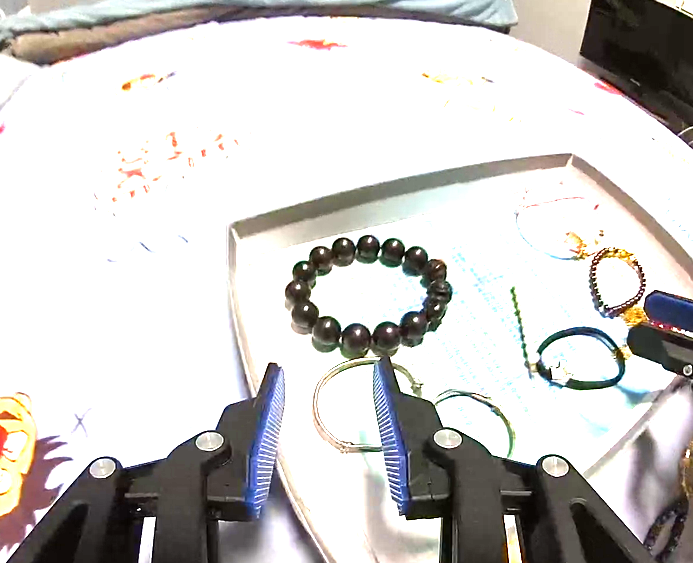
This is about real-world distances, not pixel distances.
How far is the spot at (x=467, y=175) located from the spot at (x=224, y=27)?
86.3 cm or so.
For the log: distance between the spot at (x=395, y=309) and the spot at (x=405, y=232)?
I'd say 6.4 cm.
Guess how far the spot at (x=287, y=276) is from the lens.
Around 20.5 cm.
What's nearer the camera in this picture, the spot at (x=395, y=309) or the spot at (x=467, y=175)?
The spot at (x=395, y=309) is nearer the lens.
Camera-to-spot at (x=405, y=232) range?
23.4 cm.
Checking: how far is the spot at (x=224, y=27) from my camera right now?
It's roughly 73.4 cm from the lens.
